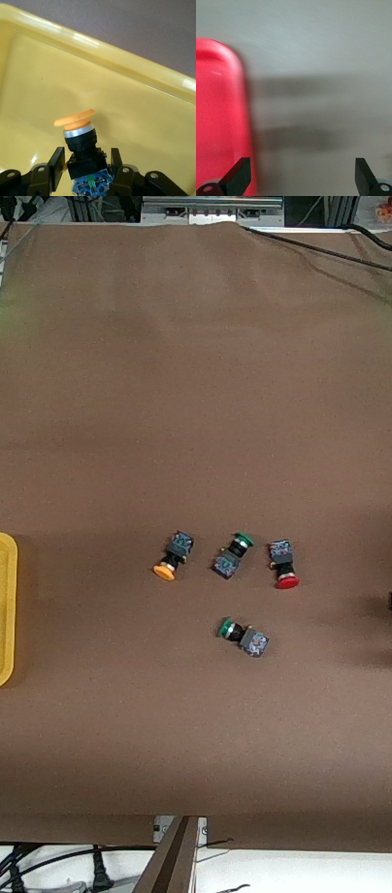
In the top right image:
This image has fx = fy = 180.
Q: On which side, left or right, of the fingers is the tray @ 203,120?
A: left
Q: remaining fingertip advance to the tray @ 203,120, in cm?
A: 7.6
